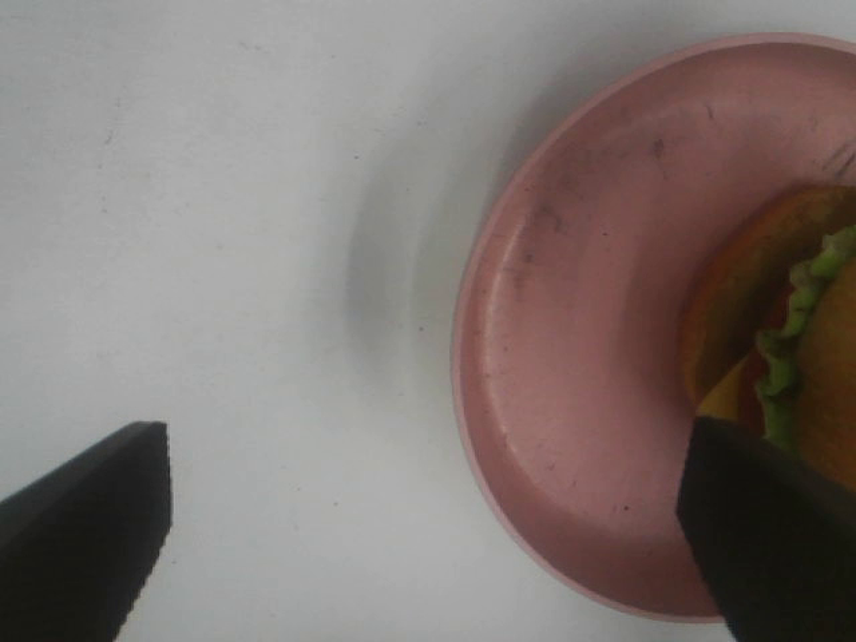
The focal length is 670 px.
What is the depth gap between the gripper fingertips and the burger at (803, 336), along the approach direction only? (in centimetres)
approx. 6.8cm
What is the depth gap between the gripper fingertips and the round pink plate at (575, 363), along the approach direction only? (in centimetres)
approx. 12.4cm
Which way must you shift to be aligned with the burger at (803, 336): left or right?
right
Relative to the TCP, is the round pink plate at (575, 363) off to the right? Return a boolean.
true
